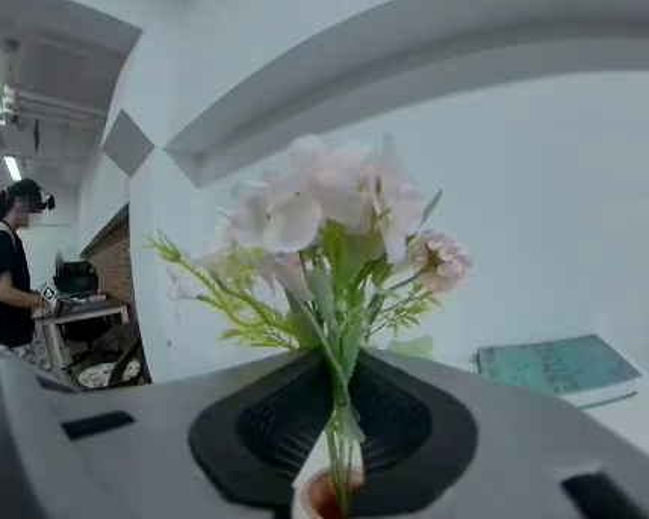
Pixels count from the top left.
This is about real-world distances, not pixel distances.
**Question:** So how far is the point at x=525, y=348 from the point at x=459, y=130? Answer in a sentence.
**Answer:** Taking depth into account, the point at x=525, y=348 and the point at x=459, y=130 are 45.2 cm apart.

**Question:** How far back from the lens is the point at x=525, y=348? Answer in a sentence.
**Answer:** The distance between the camera and the point at x=525, y=348 comes out to 33.2 cm.

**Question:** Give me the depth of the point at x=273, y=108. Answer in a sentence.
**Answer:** The camera sees the point at x=273, y=108 at a depth of 61.6 cm.

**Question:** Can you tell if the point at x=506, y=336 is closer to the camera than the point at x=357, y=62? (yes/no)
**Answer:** yes

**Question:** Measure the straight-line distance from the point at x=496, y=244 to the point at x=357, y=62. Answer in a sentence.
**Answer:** The distance of the point at x=496, y=244 from the point at x=357, y=62 is about 53.7 cm.

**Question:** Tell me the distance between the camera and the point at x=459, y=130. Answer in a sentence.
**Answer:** The depth of the point at x=459, y=130 is 37.8 cm.

